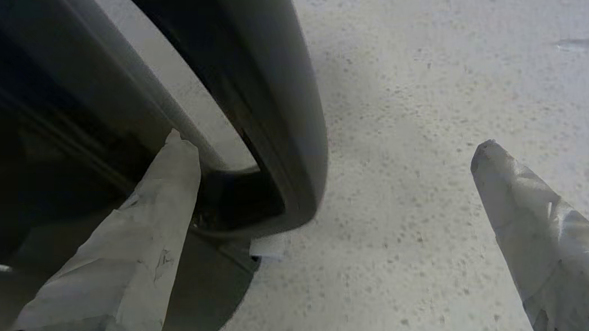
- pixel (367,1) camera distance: 27.9 centimeters
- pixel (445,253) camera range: 18.1 centimeters
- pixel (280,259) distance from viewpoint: 19.3 centimeters
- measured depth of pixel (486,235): 18.2 centimeters
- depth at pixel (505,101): 21.7 centimeters
